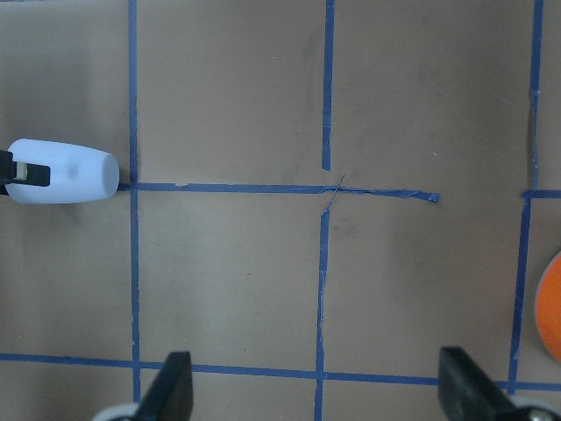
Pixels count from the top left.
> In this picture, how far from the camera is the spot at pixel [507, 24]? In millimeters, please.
468
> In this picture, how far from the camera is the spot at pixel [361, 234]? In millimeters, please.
504
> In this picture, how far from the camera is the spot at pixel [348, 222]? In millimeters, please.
504
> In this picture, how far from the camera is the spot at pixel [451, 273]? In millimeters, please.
499
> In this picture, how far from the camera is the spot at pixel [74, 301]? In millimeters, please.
542
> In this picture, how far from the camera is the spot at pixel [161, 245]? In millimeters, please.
526
